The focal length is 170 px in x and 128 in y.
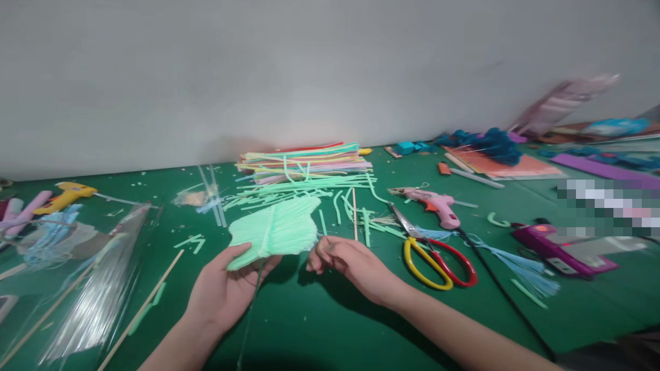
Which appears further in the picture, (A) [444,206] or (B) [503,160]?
(B) [503,160]

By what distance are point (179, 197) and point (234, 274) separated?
28.7 cm

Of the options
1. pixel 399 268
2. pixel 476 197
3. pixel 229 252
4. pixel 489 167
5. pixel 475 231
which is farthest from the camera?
pixel 489 167

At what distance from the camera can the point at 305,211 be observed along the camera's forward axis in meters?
0.268

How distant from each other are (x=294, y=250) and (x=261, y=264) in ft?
0.227

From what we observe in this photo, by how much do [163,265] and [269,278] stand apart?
18.6cm

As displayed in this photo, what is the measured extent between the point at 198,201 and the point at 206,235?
0.109 metres

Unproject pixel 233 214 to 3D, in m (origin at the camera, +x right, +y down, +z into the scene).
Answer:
(-0.211, 0.083, 0.341)

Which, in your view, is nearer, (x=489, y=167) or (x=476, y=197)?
(x=476, y=197)

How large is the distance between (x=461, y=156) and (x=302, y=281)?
657 millimetres

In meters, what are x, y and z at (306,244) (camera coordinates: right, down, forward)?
(-0.028, 0.090, 0.191)

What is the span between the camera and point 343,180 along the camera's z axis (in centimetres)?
44.6

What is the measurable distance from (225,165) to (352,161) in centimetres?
37.3

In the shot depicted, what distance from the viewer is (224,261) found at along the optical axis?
182mm

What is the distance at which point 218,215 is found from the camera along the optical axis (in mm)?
332

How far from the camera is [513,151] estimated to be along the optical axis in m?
0.586

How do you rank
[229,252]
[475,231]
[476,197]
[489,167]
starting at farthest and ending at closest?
[489,167] > [476,197] > [475,231] > [229,252]

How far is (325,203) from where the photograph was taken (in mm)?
392

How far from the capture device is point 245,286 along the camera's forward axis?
0.200m

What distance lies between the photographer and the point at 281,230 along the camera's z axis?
227 millimetres

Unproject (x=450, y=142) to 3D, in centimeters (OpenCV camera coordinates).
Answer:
(39.5, -19.1, 66.0)

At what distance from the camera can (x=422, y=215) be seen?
40.8 cm

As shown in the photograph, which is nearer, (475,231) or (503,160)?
(475,231)
